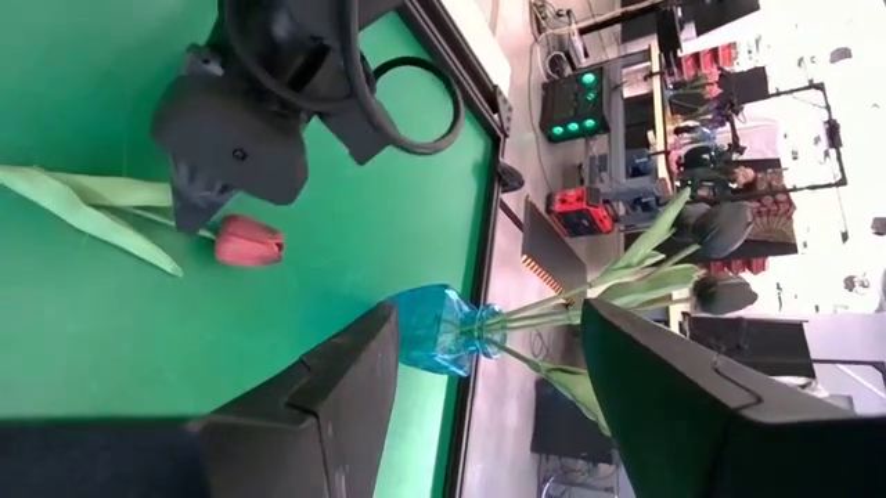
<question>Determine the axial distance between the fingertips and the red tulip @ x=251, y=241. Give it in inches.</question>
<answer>7.6 inches</answer>
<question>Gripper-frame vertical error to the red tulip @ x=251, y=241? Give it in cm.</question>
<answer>down 5.0 centimeters</answer>
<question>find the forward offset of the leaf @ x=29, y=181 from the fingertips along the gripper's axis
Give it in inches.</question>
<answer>5.2 inches</answer>
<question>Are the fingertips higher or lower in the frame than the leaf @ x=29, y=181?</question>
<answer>lower</answer>
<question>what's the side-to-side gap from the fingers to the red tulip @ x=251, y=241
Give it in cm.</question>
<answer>left 14.1 centimeters</answer>
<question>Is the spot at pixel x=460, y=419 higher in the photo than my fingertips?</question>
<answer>no</answer>
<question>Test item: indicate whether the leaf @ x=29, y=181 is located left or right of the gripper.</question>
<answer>left</answer>
